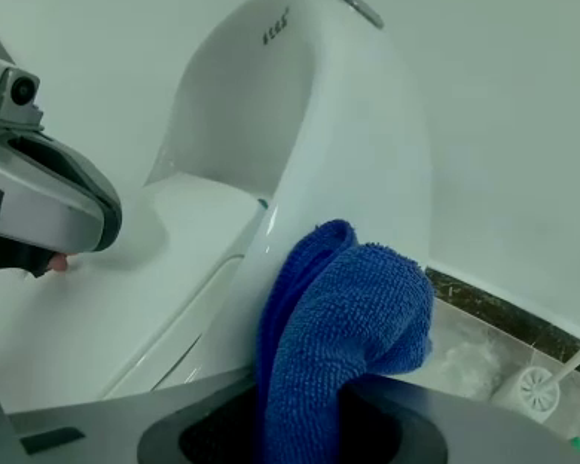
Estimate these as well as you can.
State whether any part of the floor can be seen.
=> Yes, part of the floor is visible on the right side.
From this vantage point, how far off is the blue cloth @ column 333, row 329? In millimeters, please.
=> 76
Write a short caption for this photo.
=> A gripper holds a blue cloth beside a white urinal in a washroom.
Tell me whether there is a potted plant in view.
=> No, there isn't.
